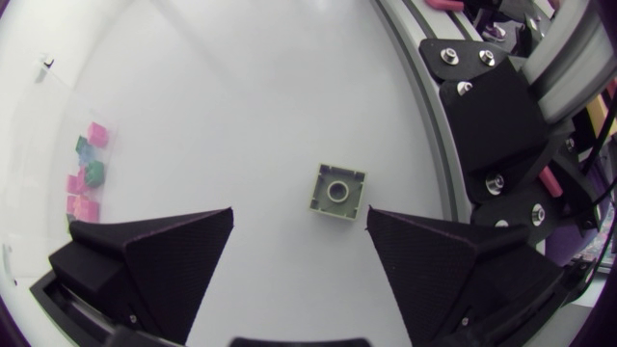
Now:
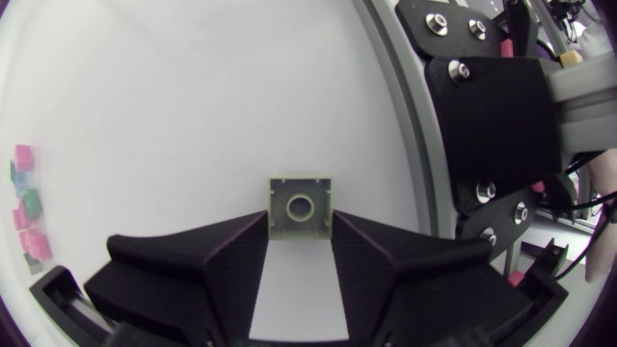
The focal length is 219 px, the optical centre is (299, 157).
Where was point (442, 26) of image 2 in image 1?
[453, 57]
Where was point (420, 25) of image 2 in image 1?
[436, 58]
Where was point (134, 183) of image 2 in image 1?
[210, 165]
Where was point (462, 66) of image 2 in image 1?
[467, 84]
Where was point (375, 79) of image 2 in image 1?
[409, 105]
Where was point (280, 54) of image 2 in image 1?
[339, 84]
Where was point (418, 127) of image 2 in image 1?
[439, 137]
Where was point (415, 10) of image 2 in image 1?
[432, 47]
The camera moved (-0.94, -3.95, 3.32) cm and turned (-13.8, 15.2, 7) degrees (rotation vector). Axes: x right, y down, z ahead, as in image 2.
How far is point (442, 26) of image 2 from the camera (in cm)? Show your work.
In image 1: (453, 57)
Lens distortion: too large to triangulate
Depth by eye ≈ 8.0 cm
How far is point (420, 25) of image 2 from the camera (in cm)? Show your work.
In image 1: (436, 58)
Lens distortion: too large to triangulate
Depth by eye ≈ 8.4 cm
